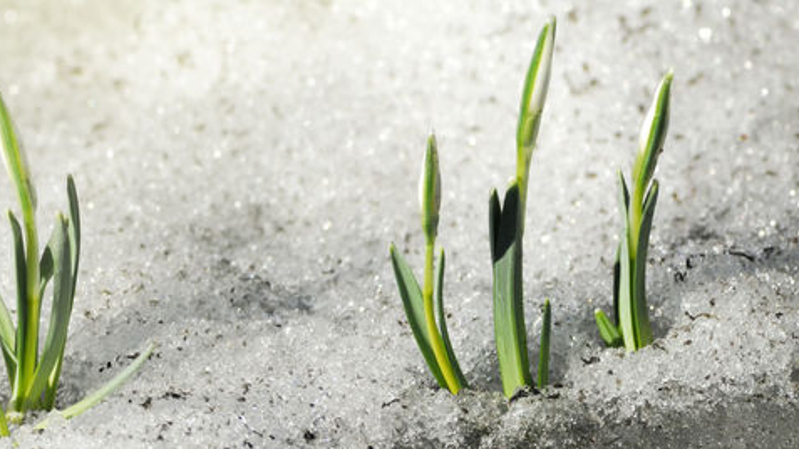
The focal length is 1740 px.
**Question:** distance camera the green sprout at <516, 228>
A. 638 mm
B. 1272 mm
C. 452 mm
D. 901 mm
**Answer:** C. 452 mm

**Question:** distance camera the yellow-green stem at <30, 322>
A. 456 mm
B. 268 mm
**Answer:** A. 456 mm

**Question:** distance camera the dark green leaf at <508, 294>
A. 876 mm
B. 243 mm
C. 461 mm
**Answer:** C. 461 mm

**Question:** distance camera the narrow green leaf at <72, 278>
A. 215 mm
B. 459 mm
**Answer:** B. 459 mm

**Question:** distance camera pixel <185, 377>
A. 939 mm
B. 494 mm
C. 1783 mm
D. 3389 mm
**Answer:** B. 494 mm

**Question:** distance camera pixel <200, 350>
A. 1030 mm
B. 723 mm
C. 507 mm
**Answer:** C. 507 mm

